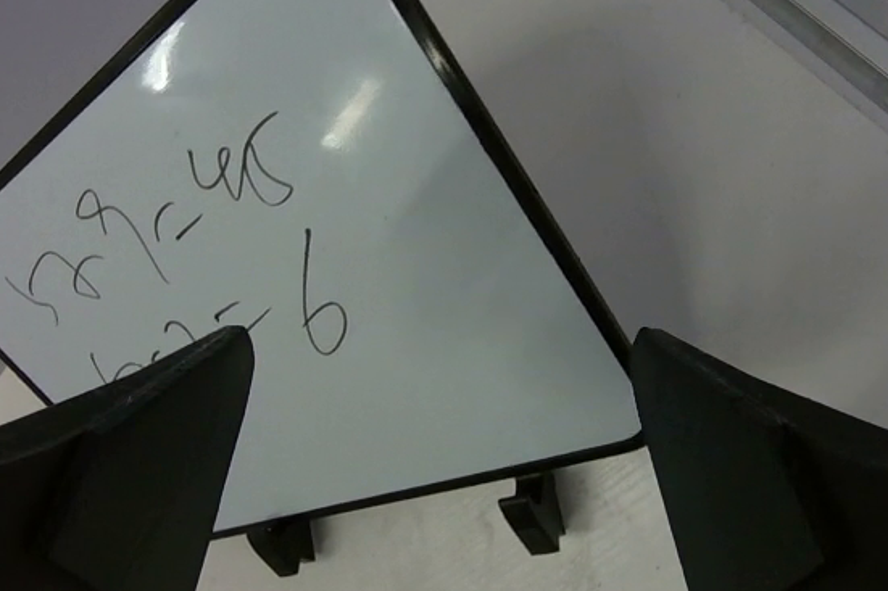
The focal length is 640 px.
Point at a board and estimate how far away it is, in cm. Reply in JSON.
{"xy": [286, 166], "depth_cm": 21.1}
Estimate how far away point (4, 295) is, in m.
0.298
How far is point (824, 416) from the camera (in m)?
0.088
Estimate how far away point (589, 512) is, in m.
0.261
